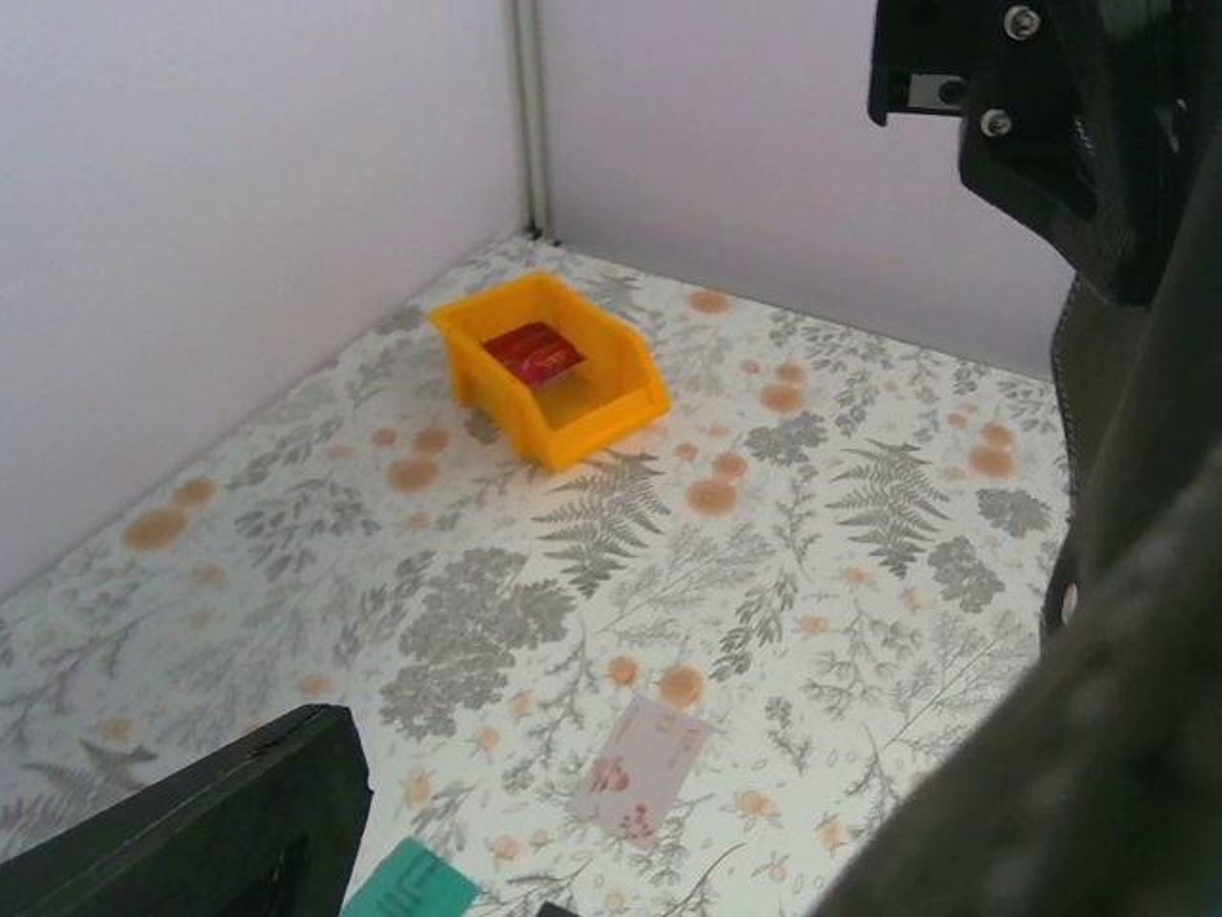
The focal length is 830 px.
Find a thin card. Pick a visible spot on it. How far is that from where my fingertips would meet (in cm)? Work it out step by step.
Where the fingertips would meet: at (752, 755), depth ≈ 9.5 cm
Thin card: at (634, 778), depth ≈ 48.7 cm
Forward = object depth − fingertip depth = 48.7 − 9.5 = 39.2 cm
Right of the fingertips ≈ -6.2 cm
Down from the fingertips ≈ 15.6 cm
Distance = √(forward² + right² + down²) = √(39.2² + (-6.2)² + 15.6²) = 42.6 cm
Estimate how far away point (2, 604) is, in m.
0.537
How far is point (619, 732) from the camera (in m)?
0.508
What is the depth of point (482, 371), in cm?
65.7
